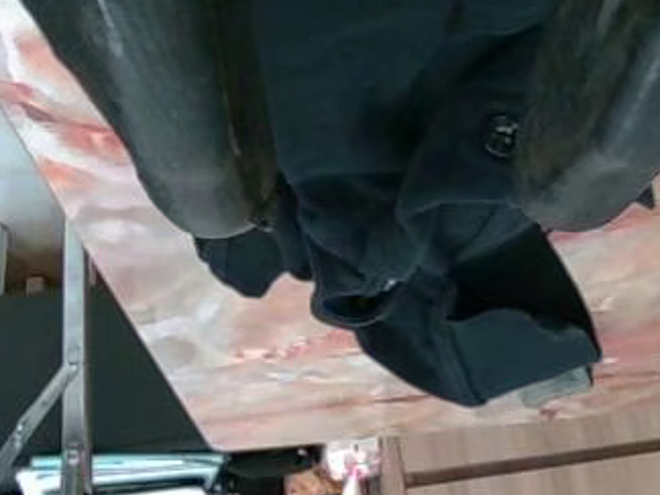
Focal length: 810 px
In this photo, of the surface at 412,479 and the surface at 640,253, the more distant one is the surface at 412,479.
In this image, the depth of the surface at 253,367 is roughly 58.6 cm.
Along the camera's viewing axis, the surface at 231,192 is 8.5 cm out.
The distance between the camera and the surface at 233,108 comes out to 7.4 cm.
